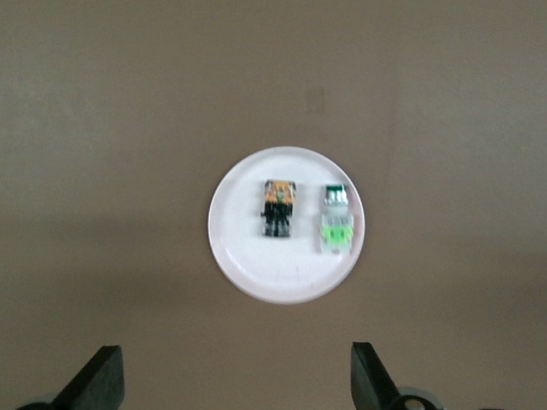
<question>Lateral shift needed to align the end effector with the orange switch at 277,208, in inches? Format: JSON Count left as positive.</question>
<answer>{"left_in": -1.0}</answer>
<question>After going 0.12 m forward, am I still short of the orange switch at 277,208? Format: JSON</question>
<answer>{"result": true}</answer>
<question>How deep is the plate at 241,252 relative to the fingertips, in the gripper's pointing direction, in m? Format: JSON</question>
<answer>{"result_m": 0.307}</answer>
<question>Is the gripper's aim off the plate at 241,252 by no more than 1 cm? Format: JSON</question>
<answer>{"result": false}</answer>
